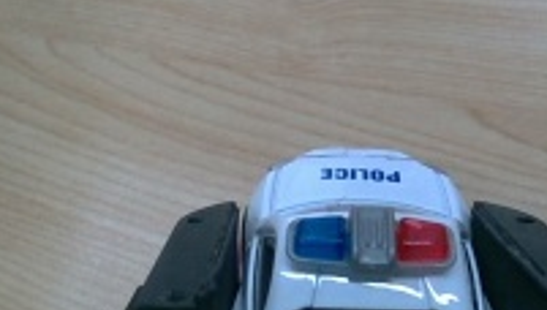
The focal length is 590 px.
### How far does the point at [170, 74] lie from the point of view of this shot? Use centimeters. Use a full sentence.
From the viewpoint of this photo, the point at [170, 74] is 16.0 cm away.

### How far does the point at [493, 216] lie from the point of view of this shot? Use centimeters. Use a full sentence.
From the viewpoint of this photo, the point at [493, 216] is 8.6 cm away.

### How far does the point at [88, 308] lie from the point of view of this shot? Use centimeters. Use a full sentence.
From the viewpoint of this photo, the point at [88, 308] is 12.9 cm away.

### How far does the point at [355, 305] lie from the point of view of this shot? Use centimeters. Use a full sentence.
From the viewpoint of this photo, the point at [355, 305] is 7.1 cm away.

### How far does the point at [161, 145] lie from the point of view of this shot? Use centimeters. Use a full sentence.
From the viewpoint of this photo, the point at [161, 145] is 14.9 cm away.

